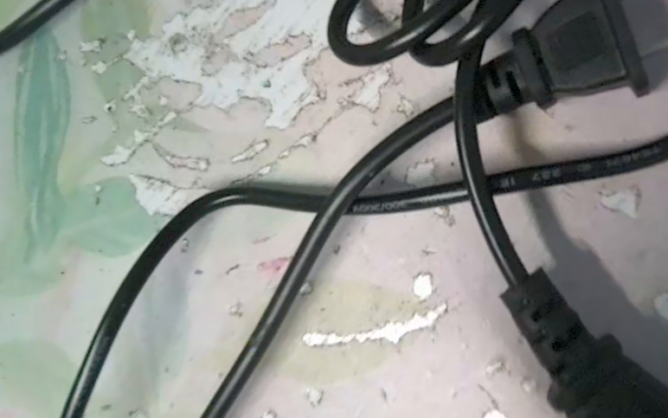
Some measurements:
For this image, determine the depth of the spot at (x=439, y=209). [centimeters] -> 14.2 centimeters
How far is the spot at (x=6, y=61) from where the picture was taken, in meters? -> 0.211 meters
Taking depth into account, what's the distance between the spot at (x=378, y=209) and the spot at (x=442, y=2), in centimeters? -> 4.8 centimeters
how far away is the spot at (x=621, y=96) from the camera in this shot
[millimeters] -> 118 millimeters
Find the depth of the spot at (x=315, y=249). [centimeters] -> 15.3 centimeters
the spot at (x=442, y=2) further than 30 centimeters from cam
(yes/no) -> no
